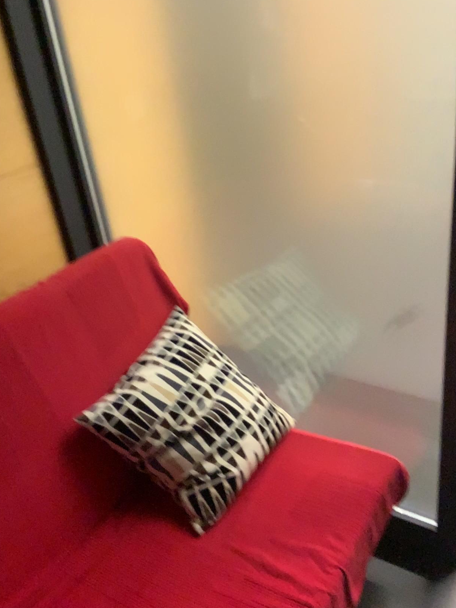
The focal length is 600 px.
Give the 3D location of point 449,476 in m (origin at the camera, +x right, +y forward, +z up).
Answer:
(0.54, 1.45, -0.42)

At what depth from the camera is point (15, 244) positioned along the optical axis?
163 cm

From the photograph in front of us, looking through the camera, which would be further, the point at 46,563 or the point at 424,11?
the point at 46,563

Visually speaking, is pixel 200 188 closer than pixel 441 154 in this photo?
No

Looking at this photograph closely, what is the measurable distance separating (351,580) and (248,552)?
269mm

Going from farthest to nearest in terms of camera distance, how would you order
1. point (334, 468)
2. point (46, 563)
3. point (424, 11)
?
point (334, 468) > point (46, 563) > point (424, 11)

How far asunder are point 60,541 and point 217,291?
0.77 meters

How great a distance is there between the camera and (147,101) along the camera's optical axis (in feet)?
5.52

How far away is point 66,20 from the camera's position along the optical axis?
155 centimetres

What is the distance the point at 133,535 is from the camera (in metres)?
1.36

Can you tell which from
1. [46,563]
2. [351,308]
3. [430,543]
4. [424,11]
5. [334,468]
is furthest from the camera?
[351,308]

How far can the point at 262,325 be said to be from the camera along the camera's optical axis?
172 centimetres

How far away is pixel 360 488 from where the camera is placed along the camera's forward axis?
1.39m

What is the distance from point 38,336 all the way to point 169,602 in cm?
63

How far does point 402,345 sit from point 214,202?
0.82 m

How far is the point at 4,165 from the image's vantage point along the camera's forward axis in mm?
1557

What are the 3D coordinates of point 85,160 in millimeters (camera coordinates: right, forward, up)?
(-414, 1746, 419)

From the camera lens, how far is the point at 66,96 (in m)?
1.63

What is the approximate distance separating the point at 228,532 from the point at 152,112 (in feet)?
3.69

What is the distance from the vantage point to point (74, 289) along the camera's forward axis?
1.45 metres

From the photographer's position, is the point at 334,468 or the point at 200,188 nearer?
the point at 334,468

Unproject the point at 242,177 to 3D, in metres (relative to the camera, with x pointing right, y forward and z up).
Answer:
(0.04, 1.72, 0.36)

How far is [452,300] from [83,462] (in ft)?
3.00
